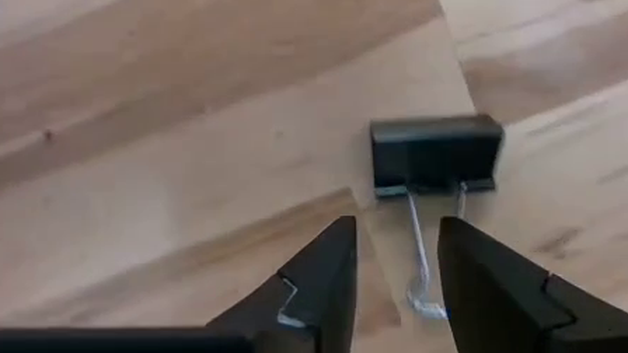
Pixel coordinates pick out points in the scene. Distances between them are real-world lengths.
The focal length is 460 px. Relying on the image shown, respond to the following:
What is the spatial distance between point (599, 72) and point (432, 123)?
0.05 meters

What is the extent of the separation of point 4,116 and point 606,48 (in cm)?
16.6

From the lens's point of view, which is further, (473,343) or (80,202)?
(80,202)

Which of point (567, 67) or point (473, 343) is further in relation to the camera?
point (567, 67)

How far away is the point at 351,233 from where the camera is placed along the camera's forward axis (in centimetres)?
9.4

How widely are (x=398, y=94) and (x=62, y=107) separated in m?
0.09

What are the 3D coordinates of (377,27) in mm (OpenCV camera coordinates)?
(17, -40, 120)

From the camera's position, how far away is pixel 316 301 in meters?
0.07

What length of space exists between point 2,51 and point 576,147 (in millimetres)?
159

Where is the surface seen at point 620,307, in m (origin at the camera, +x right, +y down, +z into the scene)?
(0.092, 0.040, 0.127)

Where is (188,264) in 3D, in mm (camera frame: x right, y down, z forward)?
(-35, 25, 134)

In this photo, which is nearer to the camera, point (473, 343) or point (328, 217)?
point (473, 343)

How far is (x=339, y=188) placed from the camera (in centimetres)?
12.8

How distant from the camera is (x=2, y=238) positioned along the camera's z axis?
0.14m

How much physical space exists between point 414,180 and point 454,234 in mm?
31

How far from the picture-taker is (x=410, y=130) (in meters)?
0.12

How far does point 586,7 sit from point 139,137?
128mm

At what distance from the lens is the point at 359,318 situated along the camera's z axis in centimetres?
13.4

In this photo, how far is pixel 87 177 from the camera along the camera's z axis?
132mm

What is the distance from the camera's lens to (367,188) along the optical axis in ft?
0.42

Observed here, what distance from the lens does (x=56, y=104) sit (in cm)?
13.0
